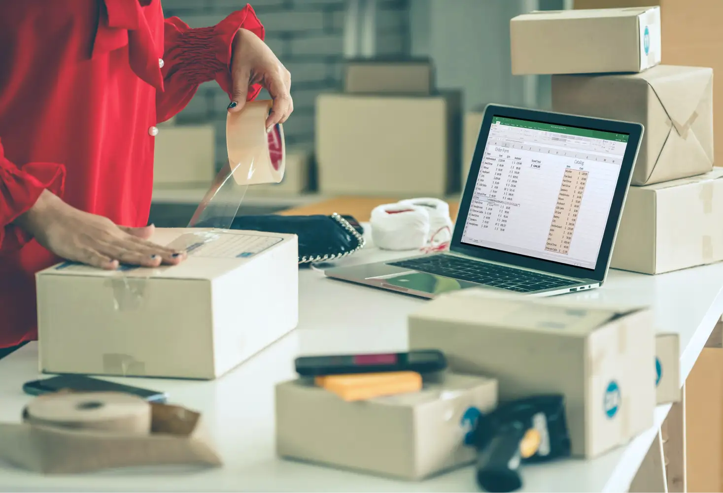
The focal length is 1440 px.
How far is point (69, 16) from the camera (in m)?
1.625
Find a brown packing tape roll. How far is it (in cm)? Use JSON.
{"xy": [92, 412], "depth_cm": 124.0}
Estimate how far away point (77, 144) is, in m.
1.662
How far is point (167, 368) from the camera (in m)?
1.412
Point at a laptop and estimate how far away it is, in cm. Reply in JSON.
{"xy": [526, 209], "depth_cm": 177.5}
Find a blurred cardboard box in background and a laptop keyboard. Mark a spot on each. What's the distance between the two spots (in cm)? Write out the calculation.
Blurred cardboard box in background: at (652, 108), depth ≈ 174.5 cm
Laptop keyboard: at (484, 273), depth ≈ 174.2 cm
Offset in the image plane ≈ 28.5 cm
Depth offset = 174.5 − 174.2 = 0.3 cm
Total distance = √(offset in the image plane² + depth offset²) = √(28.5² + 0.3²) = 28.5 cm
